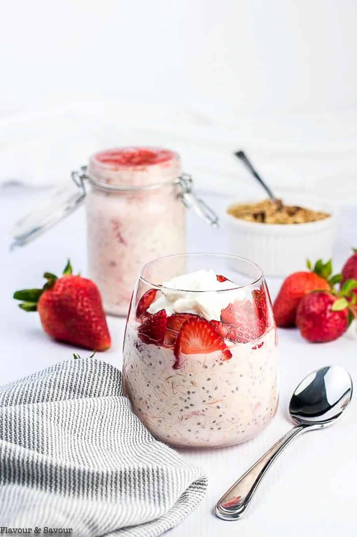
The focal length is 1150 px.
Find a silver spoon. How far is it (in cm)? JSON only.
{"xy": [305, 417], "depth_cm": 66.0}
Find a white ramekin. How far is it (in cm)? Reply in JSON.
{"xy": [284, 238], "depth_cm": 86.9}
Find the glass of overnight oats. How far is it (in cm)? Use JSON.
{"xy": [202, 350], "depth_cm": 60.9}
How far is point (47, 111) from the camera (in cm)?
116.3
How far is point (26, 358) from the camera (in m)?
0.743
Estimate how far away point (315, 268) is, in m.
0.780
